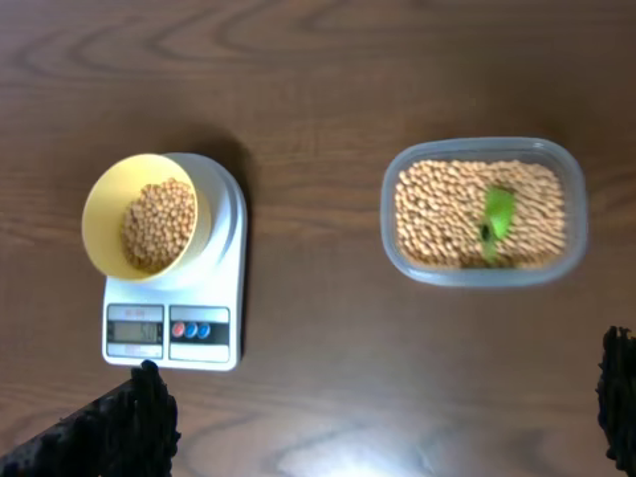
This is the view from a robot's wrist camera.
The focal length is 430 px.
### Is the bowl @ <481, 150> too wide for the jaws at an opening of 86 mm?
Yes.

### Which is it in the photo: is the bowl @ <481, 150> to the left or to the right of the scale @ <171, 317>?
Right.

